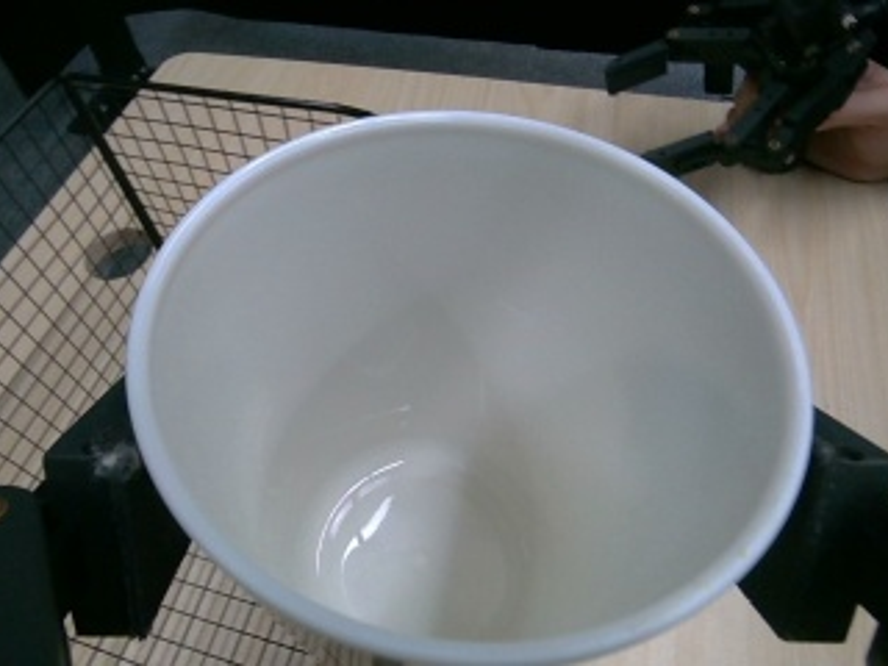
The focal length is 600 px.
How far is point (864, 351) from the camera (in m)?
0.343
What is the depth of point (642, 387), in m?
0.078
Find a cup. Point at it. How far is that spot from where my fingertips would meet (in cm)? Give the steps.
Where the fingertips would meet: pixel (431, 373), depth ≈ 11.4 cm
Cup: pixel (459, 403), depth ≈ 11.1 cm
Ahead = object depth - fingertip depth = 11.1 - 11.4 = -0.3 cm
Right of the fingertips ≈ 0.5 cm
Down from the fingertips ≈ 0.5 cm
Distance = √(ahead² + right² + down²) = √((-0.3)² + 0.5² + 0.5²) = 0.8 cm
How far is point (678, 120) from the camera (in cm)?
46.6
